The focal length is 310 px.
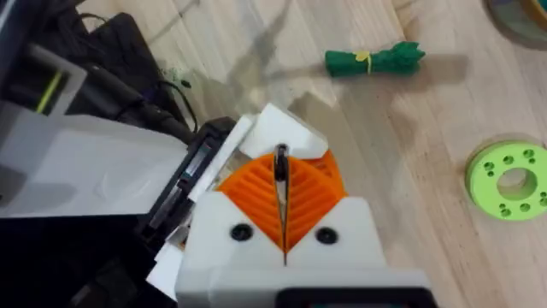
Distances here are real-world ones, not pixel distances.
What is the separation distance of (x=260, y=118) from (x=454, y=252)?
0.323 m

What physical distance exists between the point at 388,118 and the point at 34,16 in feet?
1.103

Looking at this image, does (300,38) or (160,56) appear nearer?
(300,38)

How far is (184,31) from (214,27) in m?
0.040

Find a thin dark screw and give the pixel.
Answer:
[280, 167]

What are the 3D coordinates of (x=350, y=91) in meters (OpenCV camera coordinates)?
(0.087, -0.069, 0.367)

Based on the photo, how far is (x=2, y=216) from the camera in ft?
0.469

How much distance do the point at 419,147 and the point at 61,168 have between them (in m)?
0.346

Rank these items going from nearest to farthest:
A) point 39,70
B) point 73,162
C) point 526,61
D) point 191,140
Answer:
1. point 39,70
2. point 73,162
3. point 191,140
4. point 526,61

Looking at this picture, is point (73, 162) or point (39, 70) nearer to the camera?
point (39, 70)

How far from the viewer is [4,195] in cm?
14.0

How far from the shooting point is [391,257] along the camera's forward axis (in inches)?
15.93

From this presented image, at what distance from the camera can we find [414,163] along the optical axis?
0.371 m

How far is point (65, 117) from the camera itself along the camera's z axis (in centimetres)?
14.9

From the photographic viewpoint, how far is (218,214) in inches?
5.84

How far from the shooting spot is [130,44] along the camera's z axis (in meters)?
0.402

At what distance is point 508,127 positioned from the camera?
0.341 meters

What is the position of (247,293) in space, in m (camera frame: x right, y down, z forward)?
(-0.010, 0.047, 0.102)
